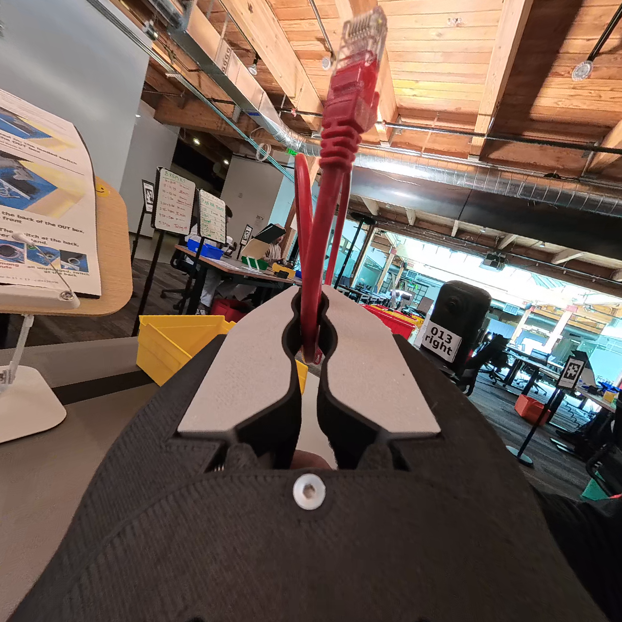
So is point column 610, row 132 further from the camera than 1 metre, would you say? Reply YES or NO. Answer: YES
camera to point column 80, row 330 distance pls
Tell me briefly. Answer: The estimated depth of point column 80, row 330 from the camera is 1.88 metres.
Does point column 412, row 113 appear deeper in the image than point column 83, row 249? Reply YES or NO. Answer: YES
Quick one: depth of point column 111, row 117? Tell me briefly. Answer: The z-distance from the camera to point column 111, row 117 is 3.56 metres.
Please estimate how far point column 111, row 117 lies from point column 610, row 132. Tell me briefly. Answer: The distance of point column 111, row 117 from point column 610, row 132 is about 6.01 metres.
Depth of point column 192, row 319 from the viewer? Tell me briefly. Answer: Point column 192, row 319 lies at roughly 0.60 metres from the camera.
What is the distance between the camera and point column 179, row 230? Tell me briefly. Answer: Along the camera's viewing axis, point column 179, row 230 is 1.58 metres out.
